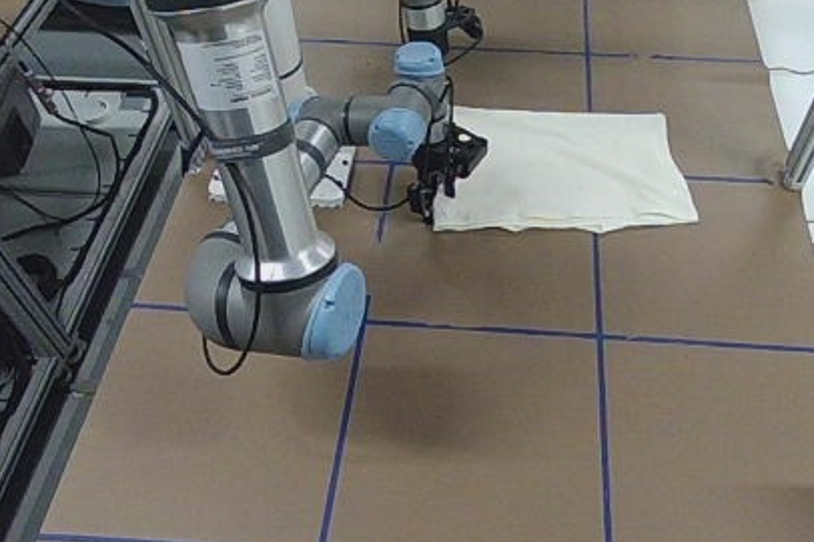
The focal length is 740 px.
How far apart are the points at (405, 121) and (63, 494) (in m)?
0.733
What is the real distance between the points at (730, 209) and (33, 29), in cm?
176.3
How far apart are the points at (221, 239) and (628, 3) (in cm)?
134.4
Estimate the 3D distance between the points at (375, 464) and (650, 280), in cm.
58.6
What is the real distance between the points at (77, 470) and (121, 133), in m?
1.918
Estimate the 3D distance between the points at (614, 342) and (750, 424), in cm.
24.6
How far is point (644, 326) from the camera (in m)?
1.255
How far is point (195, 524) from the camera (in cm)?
104.9
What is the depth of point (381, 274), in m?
1.313
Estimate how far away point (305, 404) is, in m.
1.161
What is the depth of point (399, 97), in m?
1.105
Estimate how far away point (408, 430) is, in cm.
113.7
